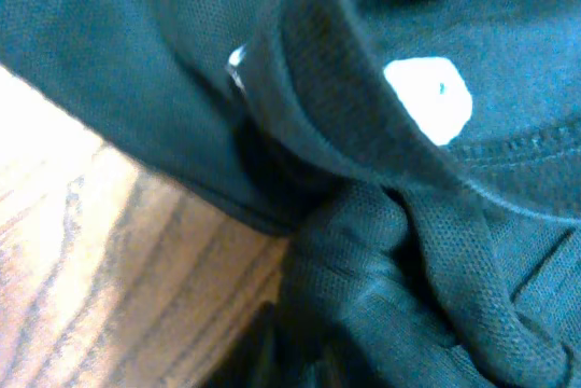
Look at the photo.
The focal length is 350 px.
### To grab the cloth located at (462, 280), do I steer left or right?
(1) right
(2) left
1

